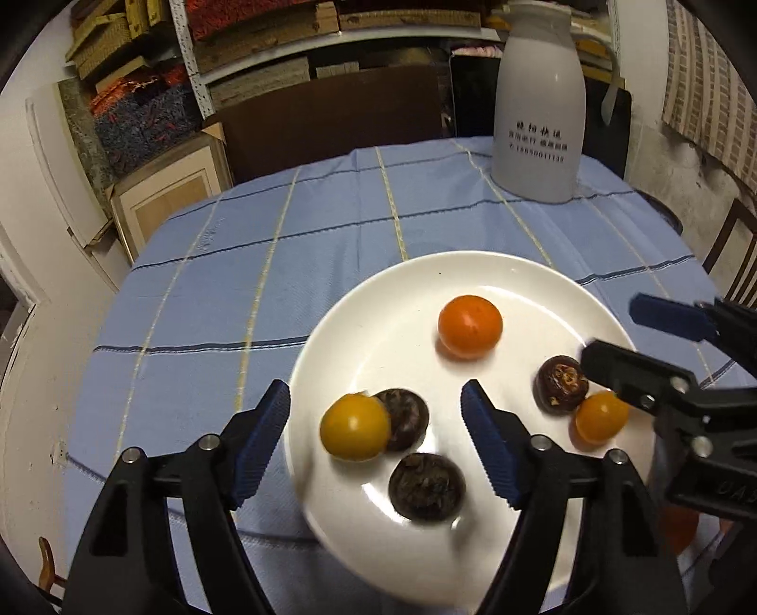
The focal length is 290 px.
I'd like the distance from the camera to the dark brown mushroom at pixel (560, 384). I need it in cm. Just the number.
15.8

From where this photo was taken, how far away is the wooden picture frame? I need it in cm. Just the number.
86.4

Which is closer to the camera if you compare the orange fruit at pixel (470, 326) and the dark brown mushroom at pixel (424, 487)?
dark brown mushroom

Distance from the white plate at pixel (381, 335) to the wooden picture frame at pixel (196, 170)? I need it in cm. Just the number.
109.1

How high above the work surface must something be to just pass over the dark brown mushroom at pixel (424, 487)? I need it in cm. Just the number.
3.7

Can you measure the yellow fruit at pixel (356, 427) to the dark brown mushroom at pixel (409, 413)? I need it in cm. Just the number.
4.0

